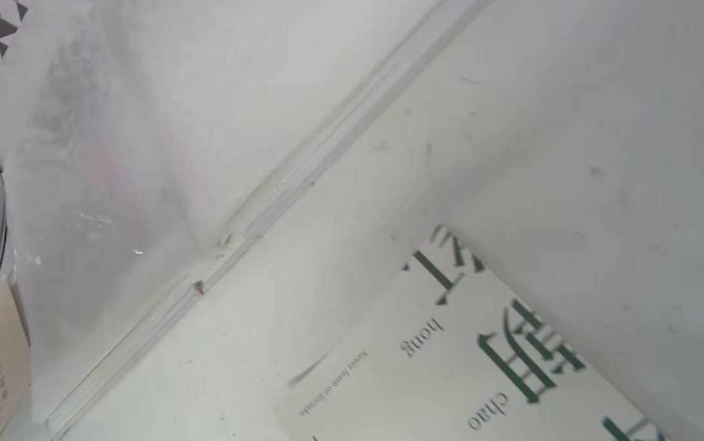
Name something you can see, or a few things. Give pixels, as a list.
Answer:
- clear sleeve (110,181)

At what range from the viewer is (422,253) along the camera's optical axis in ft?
0.550

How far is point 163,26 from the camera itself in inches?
10.24

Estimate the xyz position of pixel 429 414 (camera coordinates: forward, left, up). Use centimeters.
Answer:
(15.3, -2.6, -6.3)

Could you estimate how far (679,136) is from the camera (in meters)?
0.146

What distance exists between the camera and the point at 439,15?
0.602ft

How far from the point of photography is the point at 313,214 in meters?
0.193

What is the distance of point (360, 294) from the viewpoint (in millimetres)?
176

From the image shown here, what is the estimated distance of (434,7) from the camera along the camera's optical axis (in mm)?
185

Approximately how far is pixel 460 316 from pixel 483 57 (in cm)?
8.6

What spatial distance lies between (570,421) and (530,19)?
0.398ft

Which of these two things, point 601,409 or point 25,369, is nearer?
point 601,409

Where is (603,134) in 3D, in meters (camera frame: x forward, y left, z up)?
(0.154, -0.073, 0.023)

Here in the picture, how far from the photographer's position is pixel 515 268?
154 millimetres

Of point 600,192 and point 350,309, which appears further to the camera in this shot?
point 350,309

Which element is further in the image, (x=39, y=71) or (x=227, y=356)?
(x=39, y=71)

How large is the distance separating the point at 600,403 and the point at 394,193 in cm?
9.0

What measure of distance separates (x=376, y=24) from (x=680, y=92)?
0.102 metres
